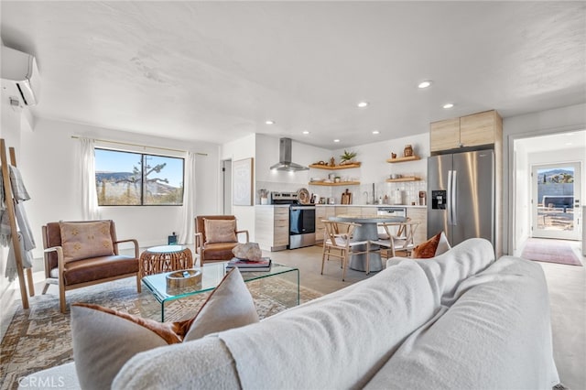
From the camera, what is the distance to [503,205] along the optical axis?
4418 millimetres

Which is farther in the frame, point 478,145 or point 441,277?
point 478,145

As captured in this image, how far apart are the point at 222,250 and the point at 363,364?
3105 mm

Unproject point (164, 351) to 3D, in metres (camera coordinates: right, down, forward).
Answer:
(-0.19, 0.23, 0.39)

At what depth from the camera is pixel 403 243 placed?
351 centimetres

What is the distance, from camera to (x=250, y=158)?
224 inches

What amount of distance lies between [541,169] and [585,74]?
569cm

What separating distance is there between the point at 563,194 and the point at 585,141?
162 centimetres

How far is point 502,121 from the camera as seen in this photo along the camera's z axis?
4.46 metres

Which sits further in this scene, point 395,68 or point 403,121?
point 403,121

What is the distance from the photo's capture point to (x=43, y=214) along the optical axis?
4559mm

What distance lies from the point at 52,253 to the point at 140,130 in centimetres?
335

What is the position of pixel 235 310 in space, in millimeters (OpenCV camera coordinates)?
(-143, 289, 651)

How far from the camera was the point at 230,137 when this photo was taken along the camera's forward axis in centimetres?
591

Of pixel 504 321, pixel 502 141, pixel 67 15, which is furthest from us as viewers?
pixel 502 141

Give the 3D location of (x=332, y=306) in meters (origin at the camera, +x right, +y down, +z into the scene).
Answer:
(0.09, 0.25, 0.58)

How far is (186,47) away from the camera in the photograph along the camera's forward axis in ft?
7.89

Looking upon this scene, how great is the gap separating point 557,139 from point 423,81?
194 inches

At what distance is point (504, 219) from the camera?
4.41 metres

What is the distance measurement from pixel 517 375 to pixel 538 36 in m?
2.94

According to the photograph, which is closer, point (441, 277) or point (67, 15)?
point (441, 277)

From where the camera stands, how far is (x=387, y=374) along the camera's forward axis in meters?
0.47

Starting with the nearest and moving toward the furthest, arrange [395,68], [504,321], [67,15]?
[504,321] < [67,15] < [395,68]
